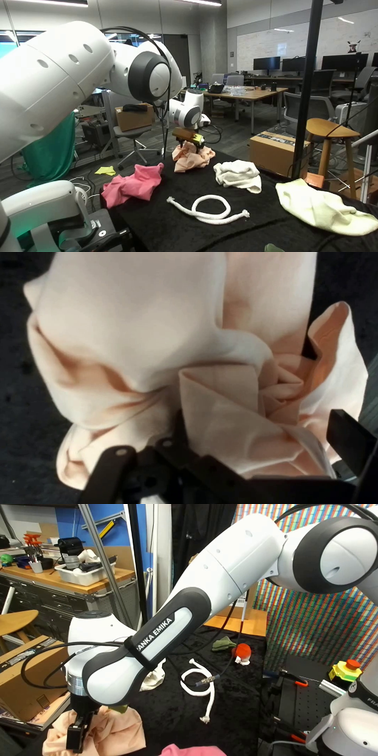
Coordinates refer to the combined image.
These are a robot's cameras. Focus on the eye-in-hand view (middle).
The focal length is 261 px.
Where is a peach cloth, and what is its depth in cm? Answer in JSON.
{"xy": [181, 337], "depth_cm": 12.4}
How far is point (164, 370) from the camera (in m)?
0.132
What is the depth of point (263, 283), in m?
0.150
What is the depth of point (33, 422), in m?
0.175
